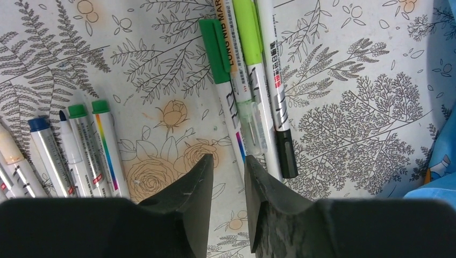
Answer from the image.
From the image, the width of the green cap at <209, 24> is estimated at 1.2 cm.
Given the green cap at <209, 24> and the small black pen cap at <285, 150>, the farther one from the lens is the small black pen cap.
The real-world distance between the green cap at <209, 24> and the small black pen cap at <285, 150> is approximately 10.0 cm.
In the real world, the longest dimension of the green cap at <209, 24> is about 3.9 cm.
